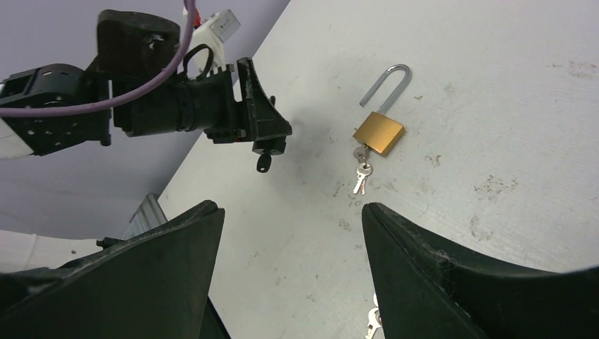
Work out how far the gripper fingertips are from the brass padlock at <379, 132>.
Close to 0.284 m.

